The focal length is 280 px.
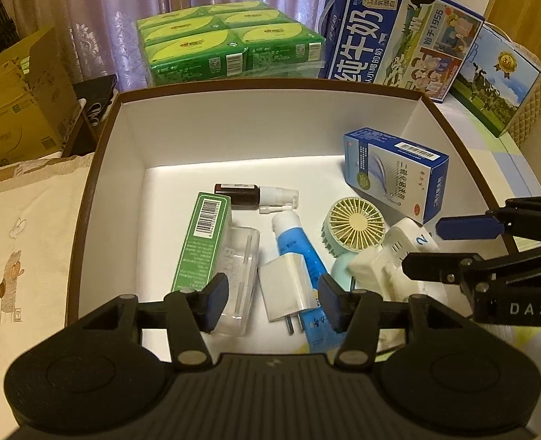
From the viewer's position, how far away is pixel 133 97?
0.227 m

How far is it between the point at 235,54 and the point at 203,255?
271mm

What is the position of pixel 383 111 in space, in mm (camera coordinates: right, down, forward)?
(135, -129, 291)

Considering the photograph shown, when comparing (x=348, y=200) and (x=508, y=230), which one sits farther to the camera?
(x=348, y=200)

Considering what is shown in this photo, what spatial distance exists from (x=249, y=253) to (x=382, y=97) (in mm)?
225

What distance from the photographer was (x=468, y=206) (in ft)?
0.758

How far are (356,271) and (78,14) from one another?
159.5 cm

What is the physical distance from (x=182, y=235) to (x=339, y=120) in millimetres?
220

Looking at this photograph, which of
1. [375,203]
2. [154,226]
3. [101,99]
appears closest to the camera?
[154,226]

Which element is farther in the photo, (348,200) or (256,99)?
(348,200)

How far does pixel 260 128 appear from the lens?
296 millimetres

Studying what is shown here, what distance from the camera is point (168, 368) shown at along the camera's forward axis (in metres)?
0.056

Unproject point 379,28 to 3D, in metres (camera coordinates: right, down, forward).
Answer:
(0.173, -0.303, 0.334)

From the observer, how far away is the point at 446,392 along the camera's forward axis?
42 millimetres

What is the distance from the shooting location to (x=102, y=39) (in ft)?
3.282

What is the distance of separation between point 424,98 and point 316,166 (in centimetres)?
16.6

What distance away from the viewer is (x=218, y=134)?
0.294 m

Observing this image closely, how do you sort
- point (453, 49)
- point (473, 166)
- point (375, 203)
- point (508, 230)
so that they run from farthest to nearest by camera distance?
1. point (453, 49)
2. point (375, 203)
3. point (473, 166)
4. point (508, 230)

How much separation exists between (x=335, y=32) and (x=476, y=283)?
40.2 cm

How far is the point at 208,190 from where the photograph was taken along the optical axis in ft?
1.032

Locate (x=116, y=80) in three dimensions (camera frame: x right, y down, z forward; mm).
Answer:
(-862, -771, 1219)

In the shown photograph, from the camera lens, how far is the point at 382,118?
0.991 feet
